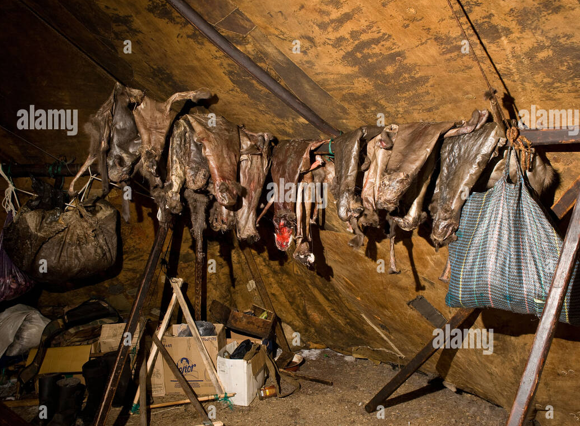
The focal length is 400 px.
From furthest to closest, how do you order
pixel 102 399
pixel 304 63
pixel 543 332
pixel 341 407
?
pixel 341 407 → pixel 102 399 → pixel 304 63 → pixel 543 332

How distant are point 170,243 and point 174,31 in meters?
2.47

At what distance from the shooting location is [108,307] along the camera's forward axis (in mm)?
4720

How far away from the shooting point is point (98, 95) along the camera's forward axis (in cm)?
387

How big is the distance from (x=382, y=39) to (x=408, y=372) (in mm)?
2434

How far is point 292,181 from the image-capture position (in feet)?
9.61

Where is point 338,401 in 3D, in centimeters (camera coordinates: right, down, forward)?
(49, 190, 395)

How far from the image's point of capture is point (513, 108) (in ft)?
7.16

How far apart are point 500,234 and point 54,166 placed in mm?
3841

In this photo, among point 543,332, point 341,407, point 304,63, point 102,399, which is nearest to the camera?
point 543,332

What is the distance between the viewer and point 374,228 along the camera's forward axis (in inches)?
127

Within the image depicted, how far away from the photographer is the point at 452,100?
2327 mm

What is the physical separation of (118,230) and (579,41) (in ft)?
14.4

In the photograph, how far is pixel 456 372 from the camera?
3.90 meters

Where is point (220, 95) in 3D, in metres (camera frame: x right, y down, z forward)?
(-0.55, -0.94, 3.20)

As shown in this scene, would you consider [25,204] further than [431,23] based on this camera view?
Yes

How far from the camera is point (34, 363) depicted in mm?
4352

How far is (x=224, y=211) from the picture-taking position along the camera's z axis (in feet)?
10.1

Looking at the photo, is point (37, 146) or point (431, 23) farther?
point (37, 146)

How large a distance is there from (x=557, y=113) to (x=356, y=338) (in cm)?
352

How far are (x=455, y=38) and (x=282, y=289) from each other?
11.8 feet

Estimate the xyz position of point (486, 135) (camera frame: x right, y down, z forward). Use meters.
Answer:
(1.05, -0.41, 2.11)

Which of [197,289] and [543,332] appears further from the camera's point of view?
[197,289]
